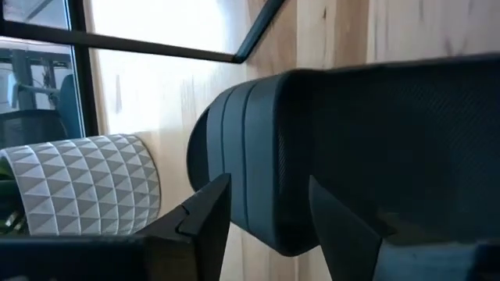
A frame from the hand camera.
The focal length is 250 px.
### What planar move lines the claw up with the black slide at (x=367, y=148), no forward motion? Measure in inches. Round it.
right: 2 inches, then up: 0 inches

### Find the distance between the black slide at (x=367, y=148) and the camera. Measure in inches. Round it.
about 5 inches

